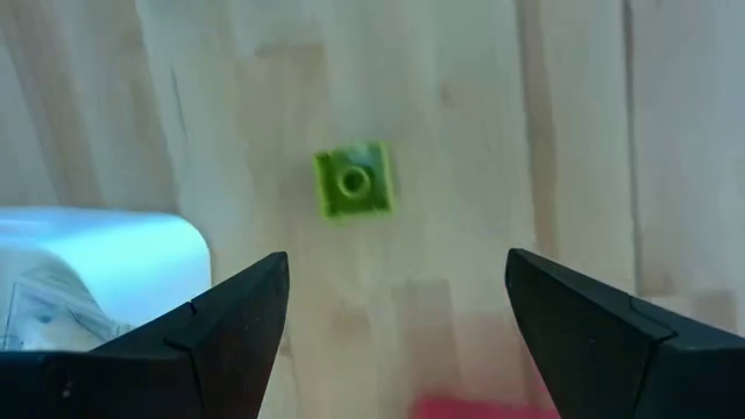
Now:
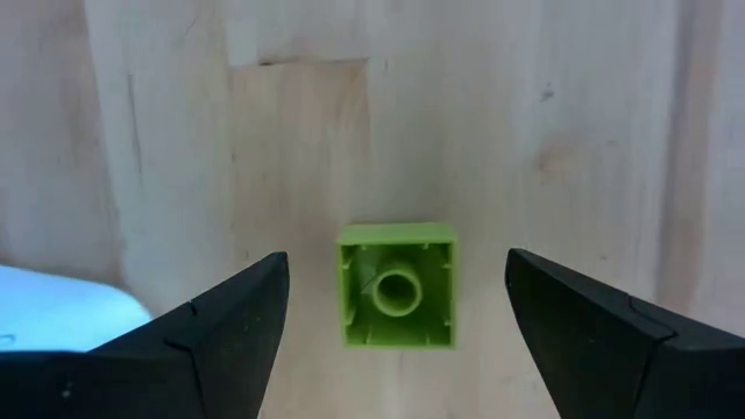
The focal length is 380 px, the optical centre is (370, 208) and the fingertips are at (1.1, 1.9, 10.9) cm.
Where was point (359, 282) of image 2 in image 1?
[330, 179]
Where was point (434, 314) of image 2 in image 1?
[377, 191]
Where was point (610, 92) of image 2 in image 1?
[475, 46]
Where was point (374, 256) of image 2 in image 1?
[337, 161]
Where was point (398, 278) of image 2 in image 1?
[354, 172]
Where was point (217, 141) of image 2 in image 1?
[233, 107]
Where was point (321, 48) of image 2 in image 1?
[293, 39]
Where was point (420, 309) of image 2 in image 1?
[370, 191]
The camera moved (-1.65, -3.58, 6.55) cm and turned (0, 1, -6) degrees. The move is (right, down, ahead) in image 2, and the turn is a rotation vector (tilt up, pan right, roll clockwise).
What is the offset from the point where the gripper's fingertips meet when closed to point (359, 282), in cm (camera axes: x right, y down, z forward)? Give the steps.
In image 1: (330, 179)
Lens distortion: small
Without the rotation = (330, 179) rotated by (0, -1, 6) degrees = (327, 175)
Parallax in y = 175 − 282 = -107 px
Pixels from centre = 175 − 208 = -33 px
Depth = (focal length × move down − pixels from centre × move ahead) / parallax = (380 × (-3.58) − (-33) × 6.55) / (-107) = (-1360.4 − (-216.15)) / (-107) = -1144.25 / (-107) = 10.7 cm
Right of the camera = (x − centre x) × depth / focal length = (359 − 370) × 10.7 / 380 = -0.3 cm
Down from the camera = (y − centre y) × depth / focal length = (282 − 208) × 10.7 / 380 = 2.1 cm
From the fingertips = (right, down, depth) − fingertips = (-0.3, 2.1, 10.7) − (1.1, 1.9, 10.9) = (-1.4, 0.2, -0.2) cm
Between the fingers? yes
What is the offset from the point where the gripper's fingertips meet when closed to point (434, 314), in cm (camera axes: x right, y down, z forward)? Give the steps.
In image 1: (377, 191)
Lens distortion: small
Without the rotation = (377, 191) rotated by (0, -1, 6) degrees = (372, 191)
Parallax in y = 191 − 314 = -123 px
Pixels from centre = 191 − 208 = -17 px
Depth = (focal length × move down − pixels from centre × move ahead) / parallax = (380 × (-3.58) − (-17) × 6.55) / (-123) = (-1360.4 − (-111.35)) / (-123) = -1249.05 / (-123) = 10.2 cm
Right of the camera = (x − centre x) × depth / focal length = (434 − 370) × 10.2 / 380 = 1.7 cm
Down from the camera = (y − centre y) × depth / focal length = (314 − 208) × 10.2 / 380 = 2.8 cm
From the fingertips = (right, down, depth) − fingertips = (1.7, 2.8, 10.2) − (1.1, 1.9, 10.9) = (0.6, 0.9, -0.7) cm
Between the fingers? yes
